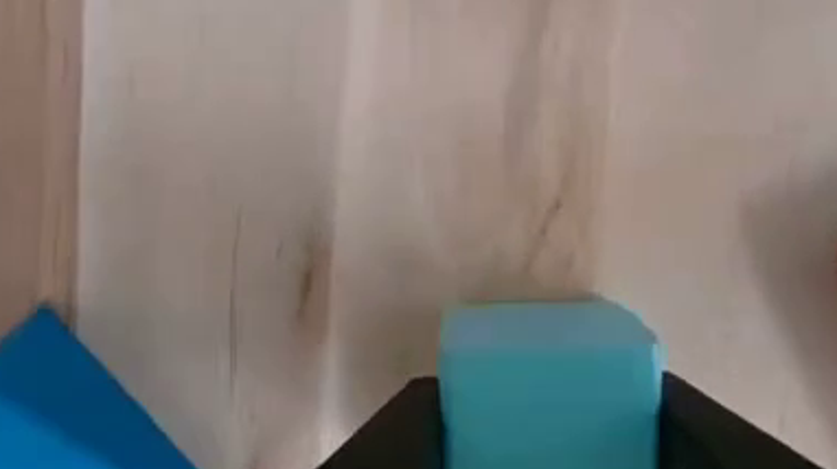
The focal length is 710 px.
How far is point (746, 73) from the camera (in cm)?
11.5
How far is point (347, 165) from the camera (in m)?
0.119
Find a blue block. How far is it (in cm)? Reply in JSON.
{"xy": [548, 362], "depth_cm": 9.2}
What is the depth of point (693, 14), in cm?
11.3
